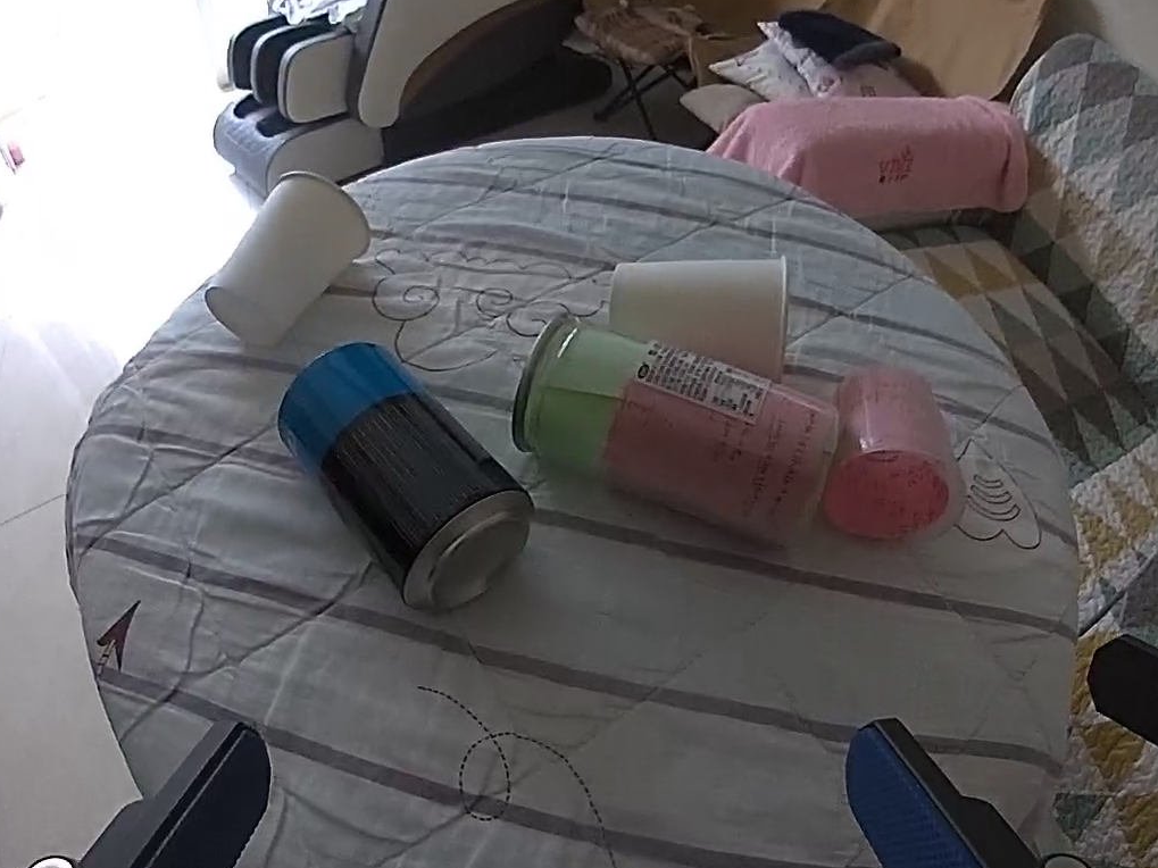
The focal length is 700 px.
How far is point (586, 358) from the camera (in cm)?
28.3
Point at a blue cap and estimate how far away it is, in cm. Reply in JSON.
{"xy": [338, 398], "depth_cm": 27.6}
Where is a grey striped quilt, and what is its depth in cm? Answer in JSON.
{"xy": [569, 686], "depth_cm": 27.4}
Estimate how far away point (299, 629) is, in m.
0.284
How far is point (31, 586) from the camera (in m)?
1.056
